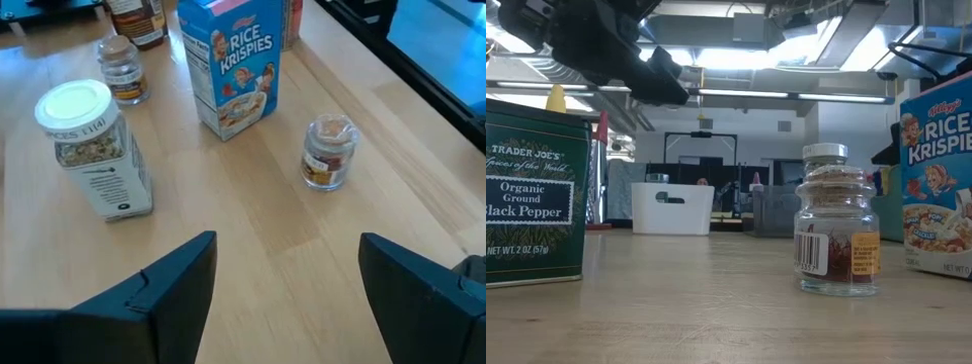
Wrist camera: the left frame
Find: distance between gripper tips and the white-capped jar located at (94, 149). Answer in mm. 153
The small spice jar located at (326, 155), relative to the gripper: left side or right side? right
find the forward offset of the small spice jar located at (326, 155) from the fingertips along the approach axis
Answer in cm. 15.5
